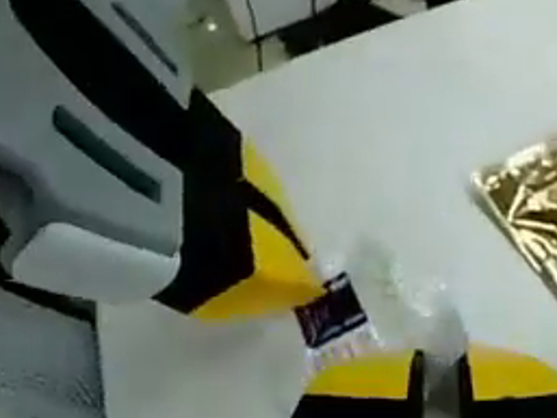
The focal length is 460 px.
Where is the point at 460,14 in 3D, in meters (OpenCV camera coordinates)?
(0.094, -0.106, 0.217)

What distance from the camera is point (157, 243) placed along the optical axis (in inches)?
3.44

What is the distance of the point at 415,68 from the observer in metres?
0.200

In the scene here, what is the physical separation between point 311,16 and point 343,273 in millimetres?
1608

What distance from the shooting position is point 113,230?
8.0 cm

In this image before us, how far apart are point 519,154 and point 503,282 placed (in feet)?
0.176

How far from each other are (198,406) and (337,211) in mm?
86

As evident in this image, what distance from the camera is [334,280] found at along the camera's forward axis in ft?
0.493

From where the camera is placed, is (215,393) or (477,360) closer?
(477,360)

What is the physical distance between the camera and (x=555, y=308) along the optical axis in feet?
0.375

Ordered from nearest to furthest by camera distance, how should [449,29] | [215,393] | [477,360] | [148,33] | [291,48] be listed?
[477,360] < [148,33] < [215,393] < [449,29] < [291,48]

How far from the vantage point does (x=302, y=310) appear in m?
0.148

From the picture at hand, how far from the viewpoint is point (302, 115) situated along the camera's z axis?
20.6 centimetres

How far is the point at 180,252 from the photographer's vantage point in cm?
9.4

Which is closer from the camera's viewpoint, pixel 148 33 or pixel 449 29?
pixel 148 33

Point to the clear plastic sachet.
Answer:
(373, 295)

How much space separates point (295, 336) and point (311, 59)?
0.488 feet

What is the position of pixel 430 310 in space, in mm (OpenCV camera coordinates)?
(44, 32, 131)
